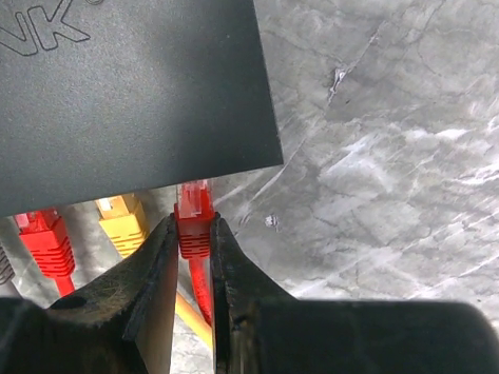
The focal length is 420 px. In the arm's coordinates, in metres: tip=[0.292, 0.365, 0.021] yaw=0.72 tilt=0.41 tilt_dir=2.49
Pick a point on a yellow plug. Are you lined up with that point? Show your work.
Yellow plug: at (123, 224)
Where the gripper would land: (193, 226)
Offset right in the picture: about -0.024 m
Offset up in the picture: about 0.003 m
Picture right, in the arm's axes = (cos(yaw), sin(yaw)) = (cos(0.72), sin(0.72)) = (0.752, 0.659)
Picture up, in the arm's axes = (-sin(yaw), cos(yaw)) = (-0.659, 0.752)
Move = offset right * picture right + offset up * picture up = -0.024 * (0.752, 0.659) + 0.003 * (-0.659, 0.752) = (-0.020, -0.014) m
New position = tip + move = (0.292, 0.365) + (-0.020, -0.014) = (0.272, 0.351) m
Length of the move = sqrt((-0.020)^2 + (-0.014)^2) = 0.024 m
Lined up (within 0.02 m)? 0.024 >= 0.02, so no
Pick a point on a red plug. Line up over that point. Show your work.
Red plug: at (44, 235)
Where the gripper would land: (193, 226)
Offset right in the picture: about -0.050 m
Offset up in the picture: about 0.000 m
Picture right, in the arm's axes = (cos(yaw), sin(yaw)) = (cos(0.72), sin(0.72)) = (0.752, 0.659)
Picture up, in the arm's axes = (-sin(yaw), cos(yaw)) = (-0.659, 0.752)
Move = offset right * picture right + offset up * picture up = -0.050 * (0.752, 0.659) + 0.000 * (-0.659, 0.752) = (-0.038, -0.033) m
New position = tip + move = (0.292, 0.365) + (-0.038, -0.033) = (0.254, 0.332) m
Length of the move = sqrt((-0.038)^2 + (-0.033)^2) = 0.050 m
Lined up before moving (within 0.02 m)? 0.050 >= 0.02, so no
